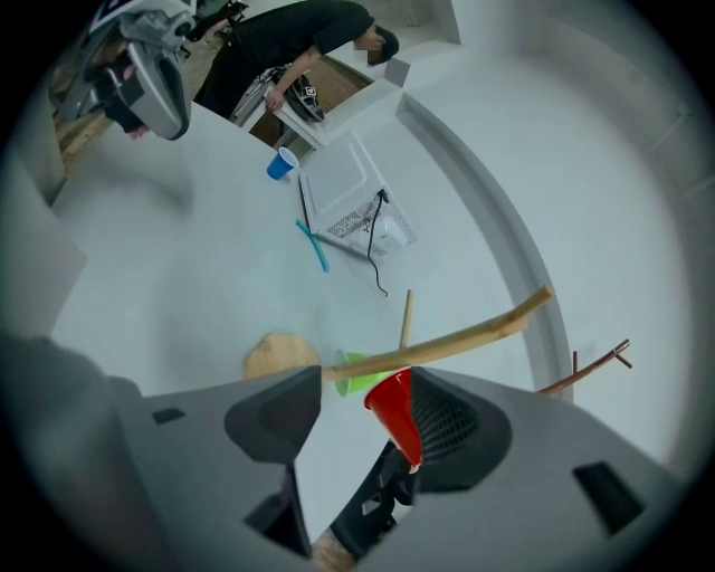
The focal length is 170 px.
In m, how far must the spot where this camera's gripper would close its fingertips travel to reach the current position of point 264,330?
0.230

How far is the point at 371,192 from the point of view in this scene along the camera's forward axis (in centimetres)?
38.2

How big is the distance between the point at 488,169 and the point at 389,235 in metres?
0.663

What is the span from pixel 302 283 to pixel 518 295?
3.090 ft

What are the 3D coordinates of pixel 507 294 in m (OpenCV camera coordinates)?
(0.700, 0.060, 0.682)

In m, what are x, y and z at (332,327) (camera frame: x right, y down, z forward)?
(-0.082, 0.117, 0.417)

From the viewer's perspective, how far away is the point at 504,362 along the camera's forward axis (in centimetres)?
65.5

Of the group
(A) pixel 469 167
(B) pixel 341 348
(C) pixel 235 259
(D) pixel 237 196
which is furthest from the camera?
(A) pixel 469 167

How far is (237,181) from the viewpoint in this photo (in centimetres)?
30.4

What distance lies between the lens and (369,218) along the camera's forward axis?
0.474 metres

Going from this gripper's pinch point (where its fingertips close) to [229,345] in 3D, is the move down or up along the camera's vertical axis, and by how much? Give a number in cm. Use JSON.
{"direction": "down", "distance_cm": 4.1}

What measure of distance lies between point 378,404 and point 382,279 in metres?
0.838

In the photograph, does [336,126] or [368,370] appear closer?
[368,370]

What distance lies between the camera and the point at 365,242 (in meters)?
0.578

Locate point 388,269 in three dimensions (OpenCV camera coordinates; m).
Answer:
(0.138, -0.072, 0.980)

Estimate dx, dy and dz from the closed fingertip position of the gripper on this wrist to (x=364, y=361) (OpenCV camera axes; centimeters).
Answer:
(0.7, 4.0, 8.1)

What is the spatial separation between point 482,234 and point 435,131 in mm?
819

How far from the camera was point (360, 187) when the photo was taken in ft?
1.288

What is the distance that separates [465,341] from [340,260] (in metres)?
0.499

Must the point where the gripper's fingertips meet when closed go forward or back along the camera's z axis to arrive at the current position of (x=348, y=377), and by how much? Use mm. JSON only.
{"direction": "forward", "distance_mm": 89}

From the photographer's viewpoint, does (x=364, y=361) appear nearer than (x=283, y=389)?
No

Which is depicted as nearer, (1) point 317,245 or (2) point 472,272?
(1) point 317,245

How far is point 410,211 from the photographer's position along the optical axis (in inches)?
37.22

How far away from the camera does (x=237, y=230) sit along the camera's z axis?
27.9cm

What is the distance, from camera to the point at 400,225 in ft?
1.854

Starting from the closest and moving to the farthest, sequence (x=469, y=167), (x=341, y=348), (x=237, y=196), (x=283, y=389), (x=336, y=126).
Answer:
(x=283, y=389), (x=237, y=196), (x=341, y=348), (x=469, y=167), (x=336, y=126)

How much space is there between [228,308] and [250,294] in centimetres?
5.0
